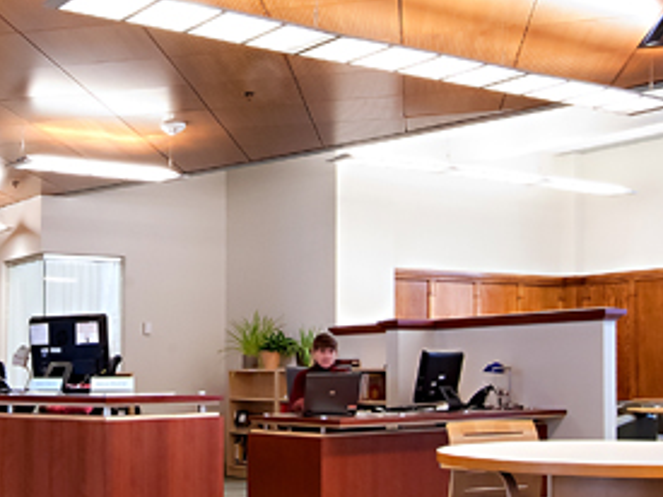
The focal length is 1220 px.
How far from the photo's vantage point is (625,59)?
815cm

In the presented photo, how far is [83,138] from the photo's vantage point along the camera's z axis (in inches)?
391

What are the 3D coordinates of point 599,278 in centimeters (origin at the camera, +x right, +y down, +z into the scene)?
(338, 35, 1681)

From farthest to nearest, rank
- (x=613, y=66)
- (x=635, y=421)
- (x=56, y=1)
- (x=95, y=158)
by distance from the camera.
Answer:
(x=635, y=421) → (x=95, y=158) → (x=613, y=66) → (x=56, y=1)

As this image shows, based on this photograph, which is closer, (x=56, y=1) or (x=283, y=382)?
(x=56, y=1)

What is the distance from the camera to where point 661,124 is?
15755 millimetres

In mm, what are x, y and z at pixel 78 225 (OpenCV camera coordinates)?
(-2848, -244, 13635)

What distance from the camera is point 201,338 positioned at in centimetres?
1500

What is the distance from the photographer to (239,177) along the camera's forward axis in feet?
49.7

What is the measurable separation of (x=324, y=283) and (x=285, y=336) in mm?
757

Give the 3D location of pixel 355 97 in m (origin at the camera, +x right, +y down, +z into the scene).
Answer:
(0.16, -1.06, 8.66)

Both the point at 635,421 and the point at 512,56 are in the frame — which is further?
the point at 635,421

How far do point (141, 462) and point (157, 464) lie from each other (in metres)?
0.14

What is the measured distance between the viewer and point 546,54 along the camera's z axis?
796 centimetres

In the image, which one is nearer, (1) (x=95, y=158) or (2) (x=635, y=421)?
(1) (x=95, y=158)

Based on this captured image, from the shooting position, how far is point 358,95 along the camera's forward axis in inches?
338

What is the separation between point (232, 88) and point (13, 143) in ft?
8.84

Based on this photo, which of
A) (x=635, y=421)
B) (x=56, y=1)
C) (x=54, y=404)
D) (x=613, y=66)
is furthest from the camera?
(x=635, y=421)

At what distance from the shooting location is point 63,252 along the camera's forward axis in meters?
13.5

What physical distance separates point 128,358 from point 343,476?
18.1 feet

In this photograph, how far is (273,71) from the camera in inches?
303

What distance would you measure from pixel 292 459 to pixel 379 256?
540 centimetres

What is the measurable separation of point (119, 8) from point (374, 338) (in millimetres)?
7868
